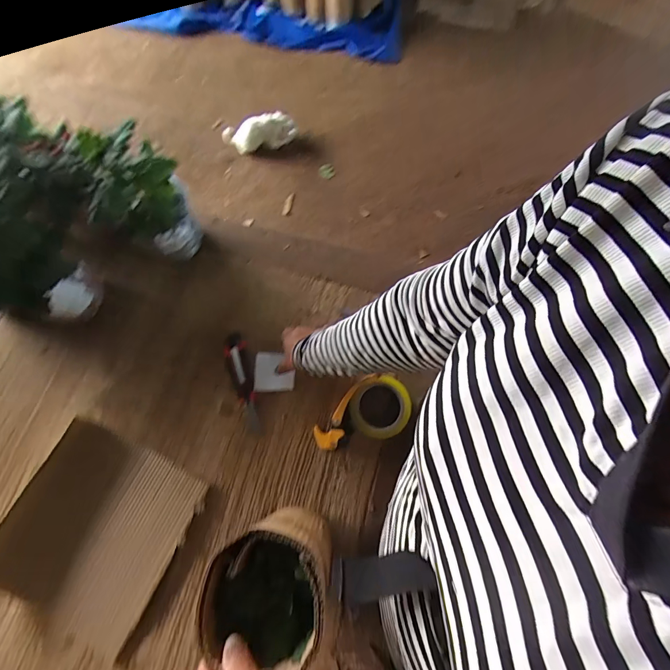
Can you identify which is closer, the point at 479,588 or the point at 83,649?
the point at 479,588

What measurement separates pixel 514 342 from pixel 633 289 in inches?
2.37

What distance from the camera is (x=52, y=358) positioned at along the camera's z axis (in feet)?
2.25

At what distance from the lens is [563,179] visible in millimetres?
217

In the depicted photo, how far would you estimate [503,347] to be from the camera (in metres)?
0.21

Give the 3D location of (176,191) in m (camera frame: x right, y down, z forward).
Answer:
(-0.289, -0.262, 0.633)

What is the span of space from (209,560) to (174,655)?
145 mm

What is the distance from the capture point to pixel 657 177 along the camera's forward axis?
6.31 inches

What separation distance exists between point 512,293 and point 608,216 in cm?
6.1

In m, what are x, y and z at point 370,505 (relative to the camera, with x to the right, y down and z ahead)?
(0.063, 0.304, 0.621)

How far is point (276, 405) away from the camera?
0.67 metres

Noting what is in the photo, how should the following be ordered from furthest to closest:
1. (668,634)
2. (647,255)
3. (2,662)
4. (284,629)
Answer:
1. (2,662)
2. (284,629)
3. (647,255)
4. (668,634)

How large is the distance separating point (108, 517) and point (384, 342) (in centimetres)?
58.3

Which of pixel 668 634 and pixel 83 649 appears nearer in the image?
pixel 668 634

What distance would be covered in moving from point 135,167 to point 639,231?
0.62 meters

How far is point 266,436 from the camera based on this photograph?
25.78 inches

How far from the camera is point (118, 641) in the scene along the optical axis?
1.821 ft

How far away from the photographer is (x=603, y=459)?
0.468ft

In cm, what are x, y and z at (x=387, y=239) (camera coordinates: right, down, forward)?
(24.5, -44.3, 162.5)

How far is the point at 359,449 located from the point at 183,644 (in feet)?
1.36

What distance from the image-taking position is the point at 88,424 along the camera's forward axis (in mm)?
617

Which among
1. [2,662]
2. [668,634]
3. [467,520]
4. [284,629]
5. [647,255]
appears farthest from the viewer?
[2,662]

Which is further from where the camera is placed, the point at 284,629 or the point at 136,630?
the point at 136,630
